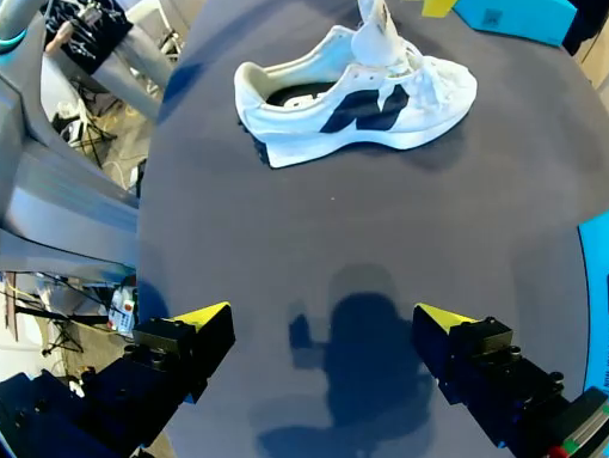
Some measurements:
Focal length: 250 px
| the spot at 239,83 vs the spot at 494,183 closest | The spot at 239,83. |
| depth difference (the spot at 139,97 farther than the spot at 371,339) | 907mm. |
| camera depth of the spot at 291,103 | 261mm. |
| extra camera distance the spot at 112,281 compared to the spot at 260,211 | 401mm. |
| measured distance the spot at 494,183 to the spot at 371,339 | 231mm. |
